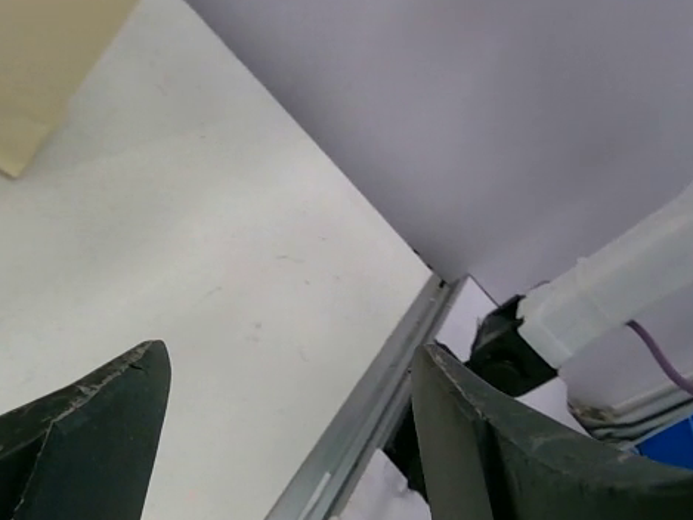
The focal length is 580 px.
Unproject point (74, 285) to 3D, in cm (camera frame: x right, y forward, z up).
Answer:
(-20.0, 41.3, -1.9)

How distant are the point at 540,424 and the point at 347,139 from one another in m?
0.769

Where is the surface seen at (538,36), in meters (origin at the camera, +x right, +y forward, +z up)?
(0.225, 0.710, 0.263)

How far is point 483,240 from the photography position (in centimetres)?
82.5

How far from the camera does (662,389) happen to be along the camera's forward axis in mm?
796

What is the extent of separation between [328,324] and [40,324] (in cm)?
28.1

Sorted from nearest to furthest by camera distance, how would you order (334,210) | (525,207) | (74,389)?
(74,389) < (334,210) < (525,207)

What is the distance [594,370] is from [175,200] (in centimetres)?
63.7

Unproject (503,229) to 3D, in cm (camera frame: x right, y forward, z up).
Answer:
(21.3, 81.1, 4.1)

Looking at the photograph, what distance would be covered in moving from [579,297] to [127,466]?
43.9 centimetres

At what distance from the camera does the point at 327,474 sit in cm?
47.2

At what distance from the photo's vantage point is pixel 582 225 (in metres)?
0.774

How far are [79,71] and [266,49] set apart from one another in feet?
1.545

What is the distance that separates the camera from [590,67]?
27.71 inches

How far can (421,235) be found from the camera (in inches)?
33.55

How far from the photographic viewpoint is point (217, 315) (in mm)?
492

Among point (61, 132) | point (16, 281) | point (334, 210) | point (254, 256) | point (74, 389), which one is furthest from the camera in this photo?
point (334, 210)

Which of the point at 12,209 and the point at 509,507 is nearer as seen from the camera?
the point at 509,507

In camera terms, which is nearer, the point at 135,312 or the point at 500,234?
the point at 135,312

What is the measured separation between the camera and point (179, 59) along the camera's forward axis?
0.690 meters

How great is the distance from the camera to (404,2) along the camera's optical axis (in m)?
0.745

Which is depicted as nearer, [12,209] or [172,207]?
[12,209]

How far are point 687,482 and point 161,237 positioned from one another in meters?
0.497
